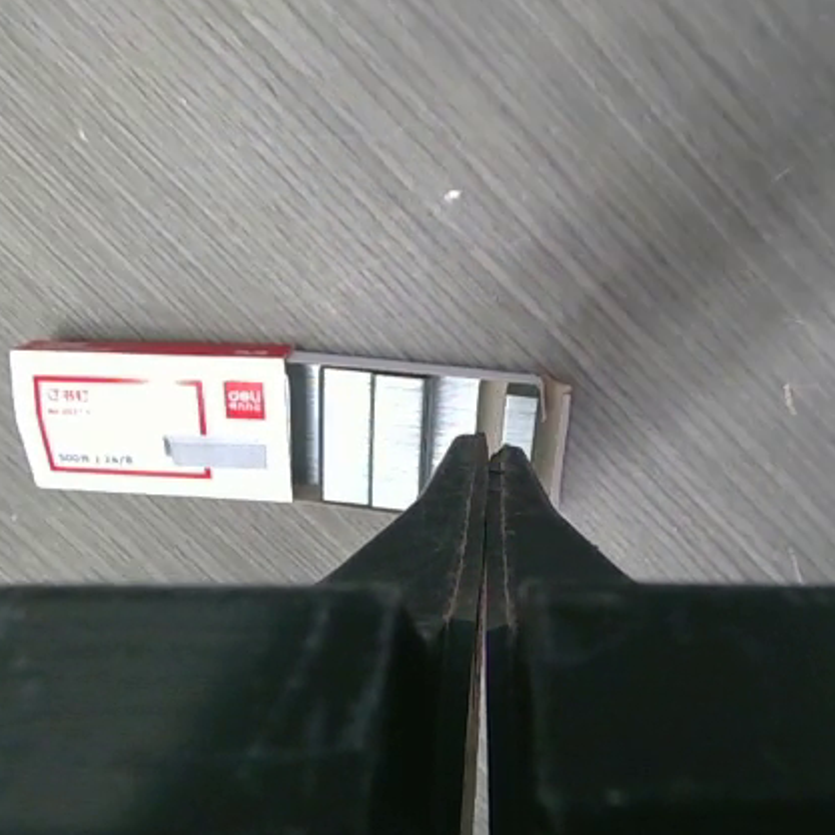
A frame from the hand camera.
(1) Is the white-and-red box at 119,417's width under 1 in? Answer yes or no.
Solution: No.
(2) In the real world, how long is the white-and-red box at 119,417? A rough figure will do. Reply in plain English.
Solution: Approximately 3 in.
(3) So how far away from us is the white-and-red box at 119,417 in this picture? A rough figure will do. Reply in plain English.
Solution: The white-and-red box at 119,417 sits about 8 in away.
